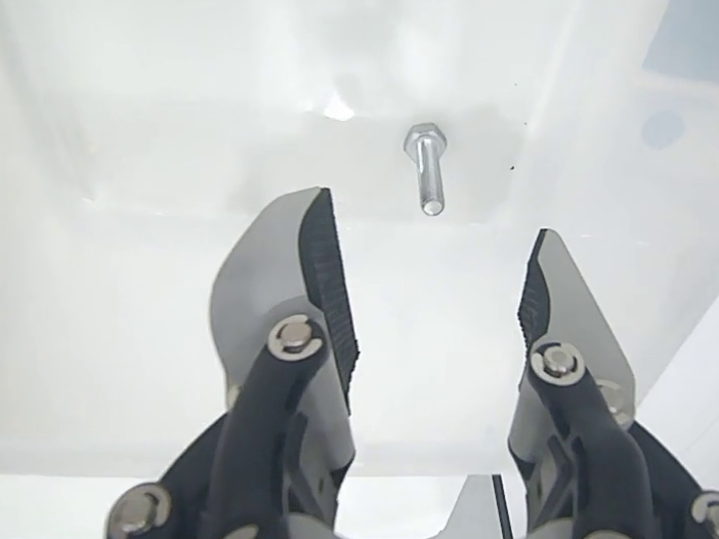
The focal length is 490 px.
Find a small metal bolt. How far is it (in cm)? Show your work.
Pixel: (425, 144)
Opposite edges: (425, 123), (425, 213)
Size in pixels = 213 - 123 = 90 px
Actual size ≈ 3.3 cm
Distance from the camera = focal length × actual size / size in pixels = 490 × 3.3 / 90 = 18.0 cm
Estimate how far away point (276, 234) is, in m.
0.109
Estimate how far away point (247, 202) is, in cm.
19.1
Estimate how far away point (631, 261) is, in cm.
23.3
